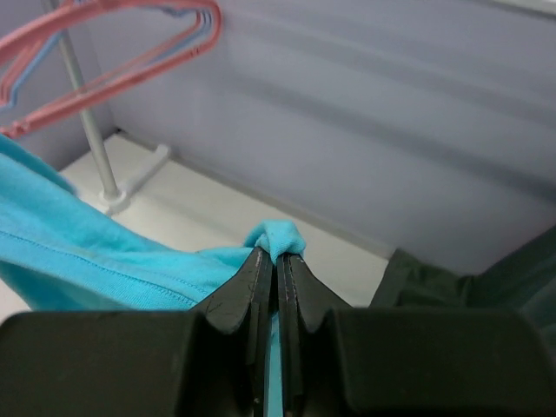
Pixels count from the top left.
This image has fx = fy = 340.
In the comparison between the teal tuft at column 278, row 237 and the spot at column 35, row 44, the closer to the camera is the teal tuft at column 278, row 237.
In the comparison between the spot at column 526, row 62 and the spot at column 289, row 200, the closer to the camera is the spot at column 526, row 62.
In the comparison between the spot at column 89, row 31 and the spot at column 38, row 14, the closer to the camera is the spot at column 38, row 14.
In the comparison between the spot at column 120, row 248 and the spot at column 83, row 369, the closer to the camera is the spot at column 83, row 369.
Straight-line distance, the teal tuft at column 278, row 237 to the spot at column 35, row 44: 393 millimetres.
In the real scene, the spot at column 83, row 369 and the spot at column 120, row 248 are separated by 160 millimetres, point to point.
